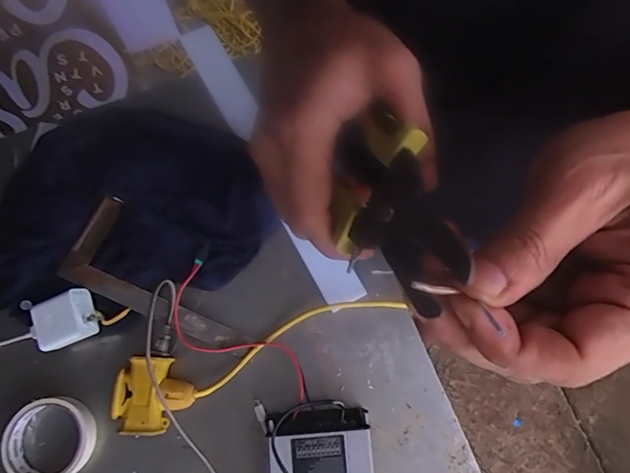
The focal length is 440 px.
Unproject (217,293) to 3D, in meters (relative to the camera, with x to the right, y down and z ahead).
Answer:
(-0.122, 0.072, 0.558)

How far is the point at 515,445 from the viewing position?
1224 millimetres

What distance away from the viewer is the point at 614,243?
152 millimetres

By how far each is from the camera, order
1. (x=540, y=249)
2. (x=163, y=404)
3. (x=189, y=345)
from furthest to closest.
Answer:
(x=189, y=345)
(x=163, y=404)
(x=540, y=249)

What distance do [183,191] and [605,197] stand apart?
1.602 ft

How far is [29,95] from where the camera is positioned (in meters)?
1.298

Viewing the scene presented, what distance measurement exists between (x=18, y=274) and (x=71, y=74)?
981 mm

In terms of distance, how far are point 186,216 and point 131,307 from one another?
0.417ft

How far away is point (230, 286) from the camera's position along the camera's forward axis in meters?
0.562

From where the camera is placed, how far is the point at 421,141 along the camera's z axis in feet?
0.615

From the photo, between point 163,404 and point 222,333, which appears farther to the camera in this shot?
point 222,333

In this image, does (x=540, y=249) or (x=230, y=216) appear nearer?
(x=540, y=249)

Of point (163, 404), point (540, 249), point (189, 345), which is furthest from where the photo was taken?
point (189, 345)

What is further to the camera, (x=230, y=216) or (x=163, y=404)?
(x=230, y=216)

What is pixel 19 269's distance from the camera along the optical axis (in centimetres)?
52.4

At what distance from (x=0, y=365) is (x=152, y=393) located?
22.6 centimetres

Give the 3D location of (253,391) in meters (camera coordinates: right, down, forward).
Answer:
(-0.073, 0.184, 0.528)

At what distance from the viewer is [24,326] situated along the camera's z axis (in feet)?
1.787

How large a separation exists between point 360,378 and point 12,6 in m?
1.262

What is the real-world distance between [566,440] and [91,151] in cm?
138.1

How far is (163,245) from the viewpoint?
549 mm

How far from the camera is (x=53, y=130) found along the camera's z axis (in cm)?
61.2

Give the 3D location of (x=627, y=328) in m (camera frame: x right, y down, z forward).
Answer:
(0.097, 0.029, 0.138)
